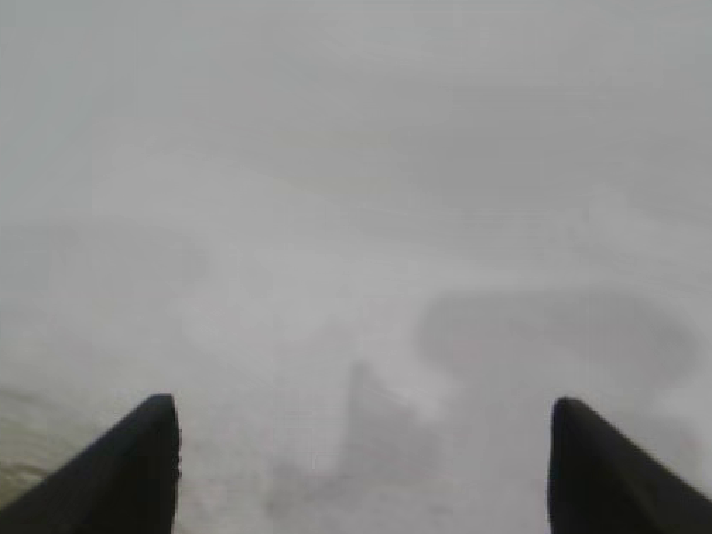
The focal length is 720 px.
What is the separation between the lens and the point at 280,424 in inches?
11.01

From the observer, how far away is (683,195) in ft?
0.838

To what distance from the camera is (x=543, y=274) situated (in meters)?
0.263

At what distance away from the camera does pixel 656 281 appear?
0.827 feet

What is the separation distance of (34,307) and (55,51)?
12.4 centimetres

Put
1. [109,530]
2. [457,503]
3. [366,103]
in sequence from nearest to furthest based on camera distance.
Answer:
[109,530]
[457,503]
[366,103]

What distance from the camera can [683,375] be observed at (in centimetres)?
24.3

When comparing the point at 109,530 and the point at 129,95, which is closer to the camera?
the point at 109,530

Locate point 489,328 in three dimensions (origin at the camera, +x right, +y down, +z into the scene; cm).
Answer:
(4.9, 2.3, 26.5)

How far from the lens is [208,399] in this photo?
0.952ft

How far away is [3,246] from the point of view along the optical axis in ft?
1.098

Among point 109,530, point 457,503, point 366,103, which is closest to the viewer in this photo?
point 109,530

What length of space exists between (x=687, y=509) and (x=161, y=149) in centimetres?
27.9

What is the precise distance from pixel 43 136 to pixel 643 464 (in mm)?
318

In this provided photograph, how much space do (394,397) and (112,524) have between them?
0.182 metres

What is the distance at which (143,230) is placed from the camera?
31.6 cm

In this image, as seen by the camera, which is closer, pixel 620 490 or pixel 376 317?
pixel 620 490

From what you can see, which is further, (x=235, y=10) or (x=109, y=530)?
(x=235, y=10)

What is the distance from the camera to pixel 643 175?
26.1 centimetres

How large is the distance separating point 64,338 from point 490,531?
193mm

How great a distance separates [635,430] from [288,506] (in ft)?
0.415

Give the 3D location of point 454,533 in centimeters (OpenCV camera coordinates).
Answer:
(3.4, 9.3, 25.3)

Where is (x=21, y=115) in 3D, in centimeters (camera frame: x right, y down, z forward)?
(-15.8, -7.2, 34.8)
